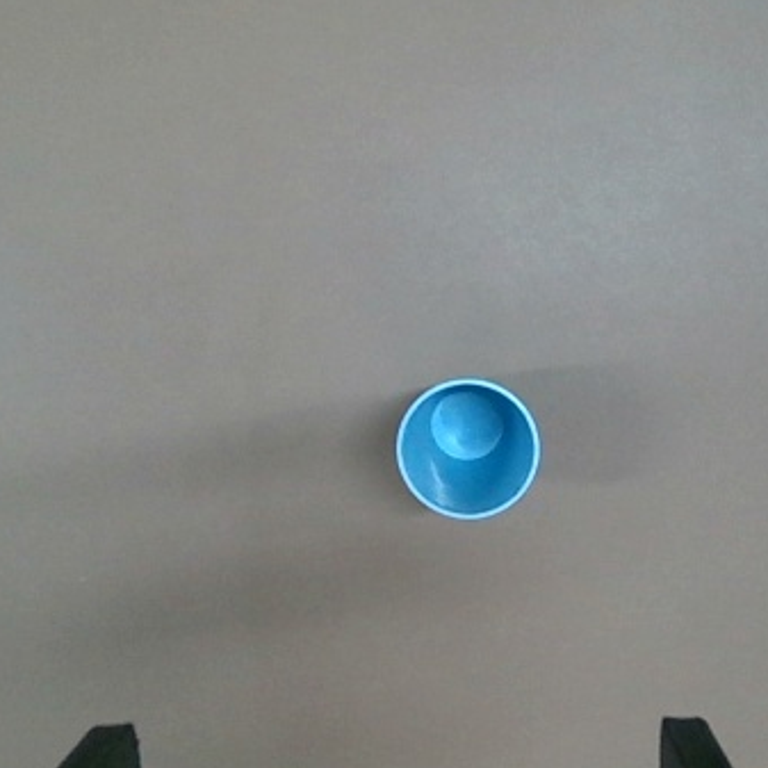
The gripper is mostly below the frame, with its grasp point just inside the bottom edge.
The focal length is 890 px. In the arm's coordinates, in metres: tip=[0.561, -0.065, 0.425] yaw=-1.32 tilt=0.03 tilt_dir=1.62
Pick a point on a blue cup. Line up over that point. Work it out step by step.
Blue cup: pixel (466, 434)
Where the gripper would land: (457, 434)
Offset right in the picture ≈ 0.005 m
Offset up in the picture ≈ 0.000 m
Picture right, in the arm's axes = (cos(yaw), sin(yaw)) = (cos(-1.32), sin(-1.32)) = (0.248, -0.969)
Picture up, in the arm's axes = (-sin(yaw), cos(yaw)) = (0.969, 0.248)
Move = offset right × picture right + offset up × picture up = 0.005 × (0.248, -0.969) + 0.000 × (0.969, 0.248) = (0.001, -0.005) m
Goal = tip + move = (0.561, -0.065) + (0.001, -0.005) = (0.562, -0.070) m
Length of the move = √(0.001² + (-0.005)²) = 0.005 m
Lined up to begin with (within 0.02 m)? 0.005 < 0.02, so yes
